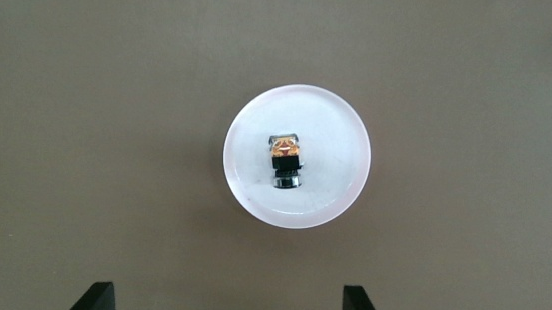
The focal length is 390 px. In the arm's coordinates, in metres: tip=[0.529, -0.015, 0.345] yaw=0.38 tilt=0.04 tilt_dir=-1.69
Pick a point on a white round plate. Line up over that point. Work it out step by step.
White round plate: pixel (330, 131)
Spot straight below the gripper: (252, 159)
Gap right in the image ≈ 0.101 m
Gap up in the image ≈ 0.036 m
Image right, in the arm's axes = (cos(yaw), sin(yaw)) = (cos(0.38), sin(0.38)) = (0.929, 0.371)
Image up, in the arm's axes = (-sin(yaw), cos(yaw)) = (-0.371, 0.929)
Move = gap right * image right + gap up * image up = 0.101 * (0.929, 0.371) + 0.036 * (-0.371, 0.929) = (0.080, 0.071) m
Goal = tip + move = (0.529, -0.015) + (0.080, 0.071) = (0.609, 0.056) m
Length of the move = sqrt(0.080^2 + 0.071^2) = 0.107 m
Already lined up (within 0.02 m)? 0.107 >= 0.02, so no
